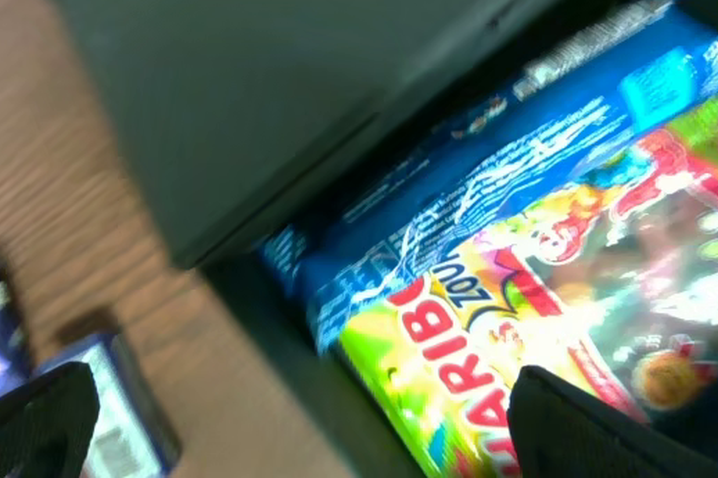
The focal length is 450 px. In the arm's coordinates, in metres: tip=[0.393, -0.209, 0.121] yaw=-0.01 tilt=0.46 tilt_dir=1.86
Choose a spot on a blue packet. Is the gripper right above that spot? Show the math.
Blue packet: pixel (471, 178)
Spot straight below the gripper: (326, 312)
Error right in the image ≈ 0.051 m
Error up in the image ≈ 0.052 m
Image right, in the arm's axes = (cos(yaw), sin(yaw)) = (cos(-0.01), sin(-0.01)) = (1.000, -0.010)
Image up, in the arm's axes = (-sin(yaw), cos(yaw)) = (0.010, 1.000)
Move = error right × image right + error up × image up = 0.051 × (1.000, -0.010) + 0.052 × (0.010, 1.000) = (0.052, 0.051) m
New position = tip + move = (0.393, -0.209) + (0.052, 0.051) = (0.445, -0.158) m
Length of the move = √(0.052² + 0.051²) = 0.073 m
Lined up (within 0.02 m)? 0.073 ≥ 0.02, so no
